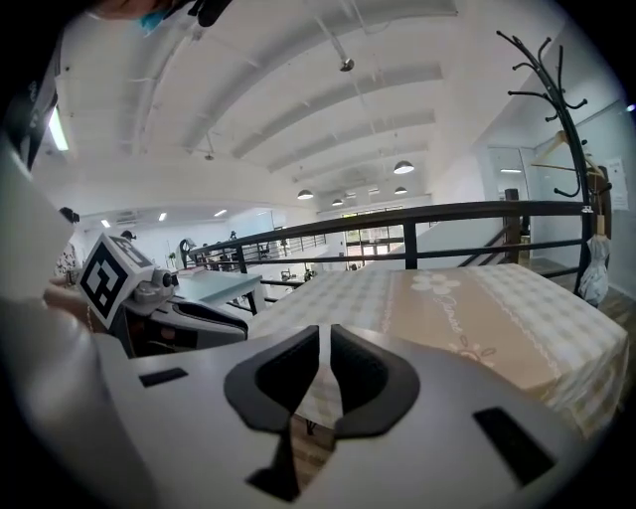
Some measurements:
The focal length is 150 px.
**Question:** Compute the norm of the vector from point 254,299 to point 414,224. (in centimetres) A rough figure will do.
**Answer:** 99 cm

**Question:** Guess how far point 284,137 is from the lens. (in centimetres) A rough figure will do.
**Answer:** 340 cm

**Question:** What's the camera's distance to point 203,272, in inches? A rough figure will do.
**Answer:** 47 in

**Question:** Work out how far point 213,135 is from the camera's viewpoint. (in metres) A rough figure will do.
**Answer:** 2.55 m

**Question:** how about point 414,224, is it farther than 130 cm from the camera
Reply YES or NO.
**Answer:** NO

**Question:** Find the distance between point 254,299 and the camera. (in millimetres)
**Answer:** 868 mm

